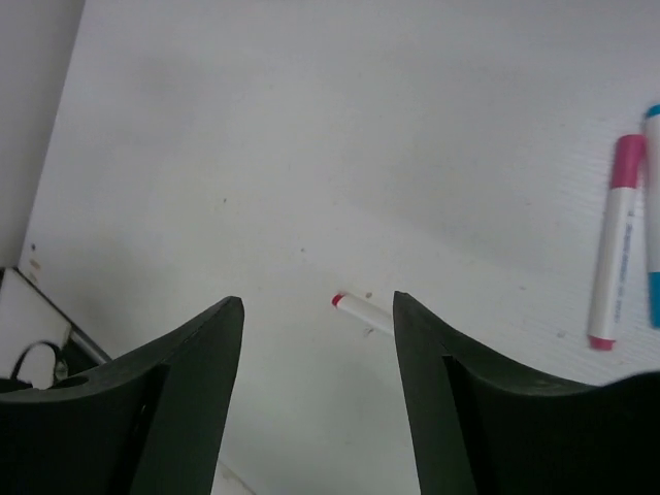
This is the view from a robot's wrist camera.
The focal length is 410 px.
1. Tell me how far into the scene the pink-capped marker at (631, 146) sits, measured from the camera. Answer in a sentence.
Measured from the camera, the pink-capped marker at (631, 146) is 228 millimetres away.
